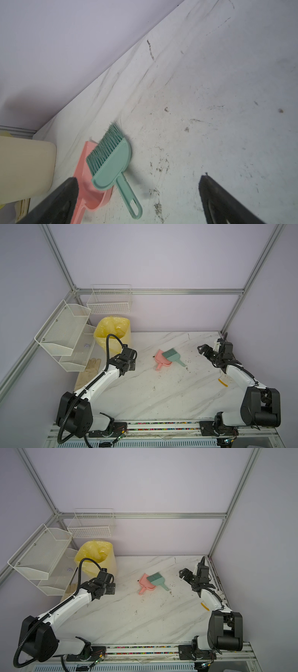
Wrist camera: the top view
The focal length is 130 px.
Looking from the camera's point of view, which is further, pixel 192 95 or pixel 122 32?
pixel 122 32

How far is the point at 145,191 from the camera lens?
0.254 metres

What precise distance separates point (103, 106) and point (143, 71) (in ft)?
0.522

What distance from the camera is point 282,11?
207 millimetres

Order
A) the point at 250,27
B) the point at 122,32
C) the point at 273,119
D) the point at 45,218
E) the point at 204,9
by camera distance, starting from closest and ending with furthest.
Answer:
1. the point at 45,218
2. the point at 273,119
3. the point at 250,27
4. the point at 204,9
5. the point at 122,32

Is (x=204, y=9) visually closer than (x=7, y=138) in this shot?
Yes

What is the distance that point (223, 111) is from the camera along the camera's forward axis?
216mm

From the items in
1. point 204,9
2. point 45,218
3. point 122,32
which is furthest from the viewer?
point 122,32

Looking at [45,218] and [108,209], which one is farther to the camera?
[108,209]

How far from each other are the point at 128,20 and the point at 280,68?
33.0cm

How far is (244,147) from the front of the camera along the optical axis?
193 millimetres

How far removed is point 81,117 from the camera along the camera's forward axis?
45.0 centimetres

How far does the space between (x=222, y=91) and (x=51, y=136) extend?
67.3cm

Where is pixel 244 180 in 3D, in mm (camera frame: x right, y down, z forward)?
(124, 84, 185)

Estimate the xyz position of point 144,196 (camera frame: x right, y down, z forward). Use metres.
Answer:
(-0.011, 0.152, 0.254)

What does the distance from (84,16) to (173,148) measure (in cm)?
36.1

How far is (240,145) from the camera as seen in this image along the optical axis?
7.71 inches

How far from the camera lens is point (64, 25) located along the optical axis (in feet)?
1.021

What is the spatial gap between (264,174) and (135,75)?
0.296 m

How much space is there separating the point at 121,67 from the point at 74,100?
270mm

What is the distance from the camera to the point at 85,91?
47.2 cm

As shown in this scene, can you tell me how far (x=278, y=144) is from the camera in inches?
6.97

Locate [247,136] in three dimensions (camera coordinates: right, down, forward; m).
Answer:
(0.135, 0.032, 0.194)
